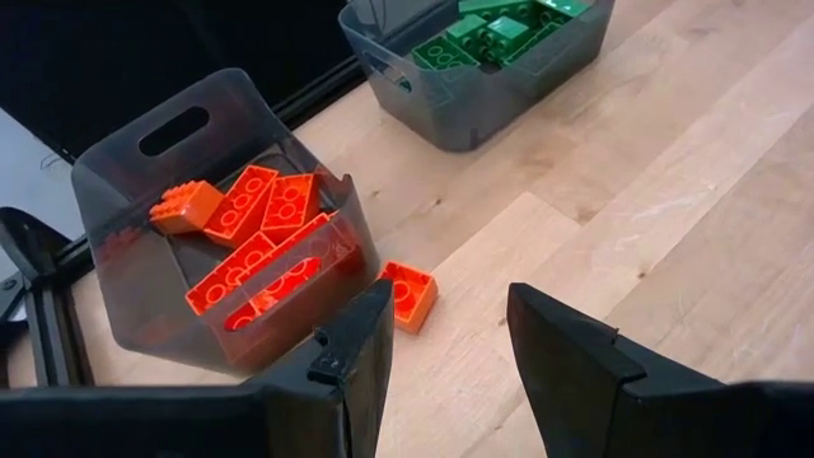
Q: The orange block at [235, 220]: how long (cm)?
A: 6.5
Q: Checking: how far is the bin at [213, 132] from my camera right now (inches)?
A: 13.0
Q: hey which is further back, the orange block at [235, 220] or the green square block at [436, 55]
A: green square block
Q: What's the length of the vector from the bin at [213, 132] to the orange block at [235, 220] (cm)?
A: 8.8
